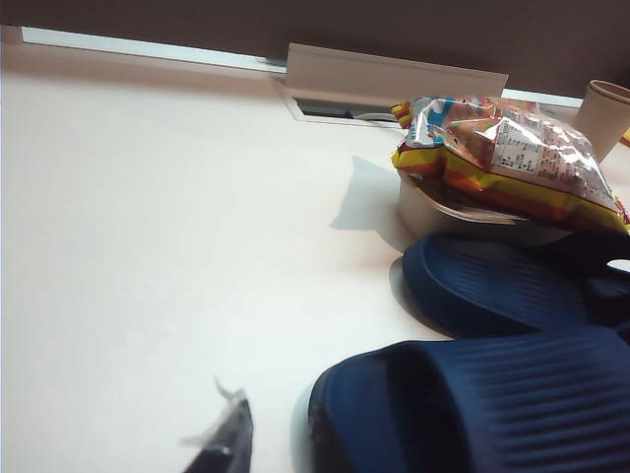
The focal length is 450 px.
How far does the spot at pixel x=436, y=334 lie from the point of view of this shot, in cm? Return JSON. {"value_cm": 29.1}
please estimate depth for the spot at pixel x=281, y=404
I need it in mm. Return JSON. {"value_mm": 227}
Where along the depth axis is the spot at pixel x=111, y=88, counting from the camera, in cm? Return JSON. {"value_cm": 47.6}
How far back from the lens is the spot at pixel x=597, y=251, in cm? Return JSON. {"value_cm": 32.9}
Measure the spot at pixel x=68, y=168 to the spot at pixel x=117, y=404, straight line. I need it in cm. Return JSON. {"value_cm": 21.6}
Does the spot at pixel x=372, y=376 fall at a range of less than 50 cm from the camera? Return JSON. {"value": true}
